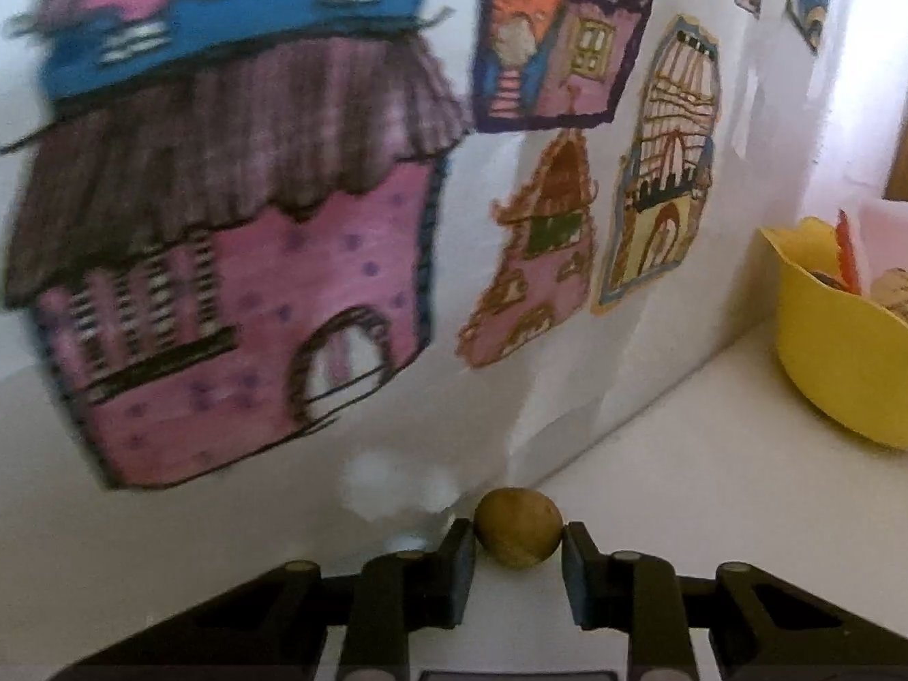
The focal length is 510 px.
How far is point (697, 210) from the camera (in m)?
0.188
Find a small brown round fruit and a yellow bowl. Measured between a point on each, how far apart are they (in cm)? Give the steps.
Small brown round fruit: pixel (519, 525), depth ≈ 15.3 cm
Yellow bowl: pixel (852, 356), depth ≈ 24.2 cm
Difference across the image ≈ 20.2 cm
Depth difference = 24.2 - 15.3 = 8.9 cm
Total distance = √(difference across the image² + depth difference²) = √(20.2² + 8.9²) = 22.1 cm
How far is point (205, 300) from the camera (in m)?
0.067
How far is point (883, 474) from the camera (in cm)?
25.8
